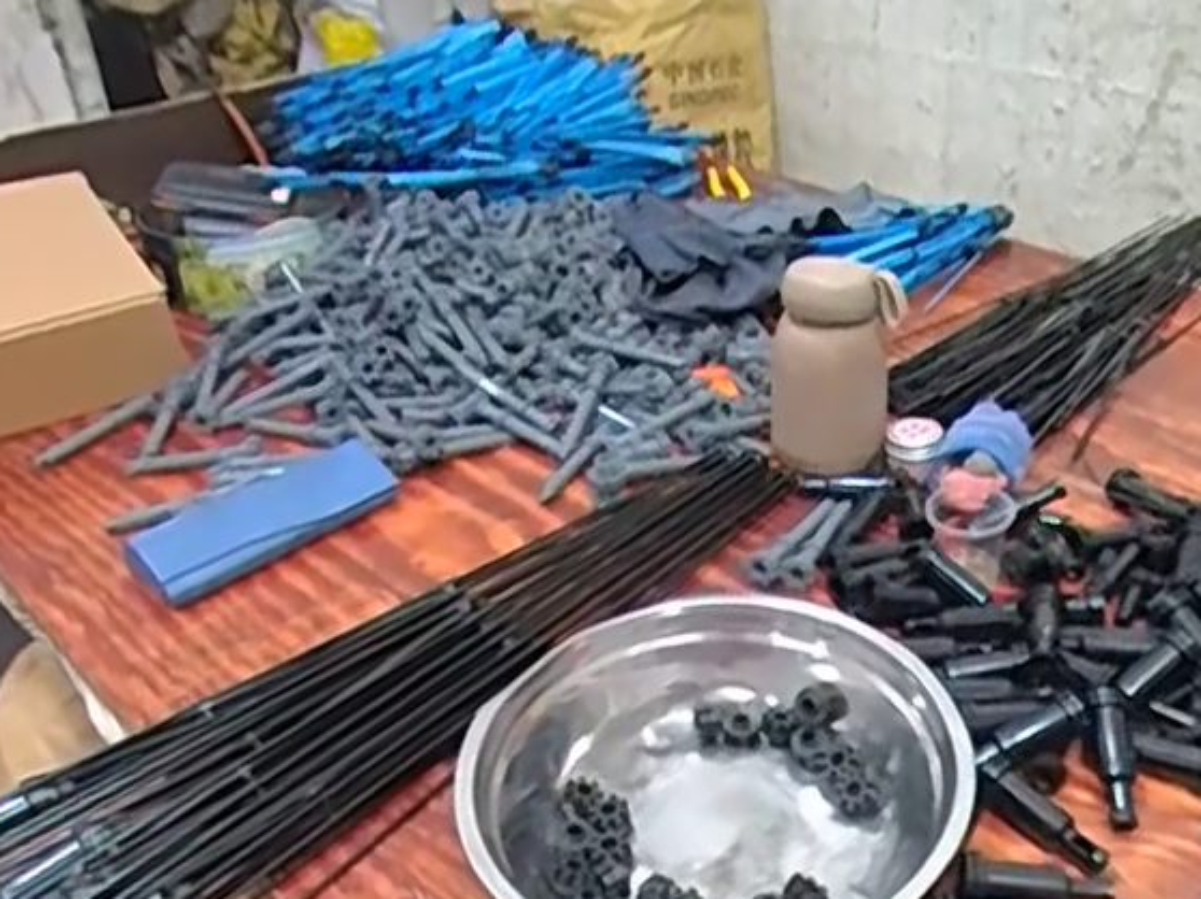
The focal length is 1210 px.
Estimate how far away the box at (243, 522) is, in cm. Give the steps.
Endpoints: (138, 578), (378, 456)
Physical span ≈ 17.6 cm
Apparent span = √((378 − 138)² + (578 − 456)²) = 269 px
Distance = focal length × physical span / apparent span = 1210 × 17.6 / 269 = 79.2 cm
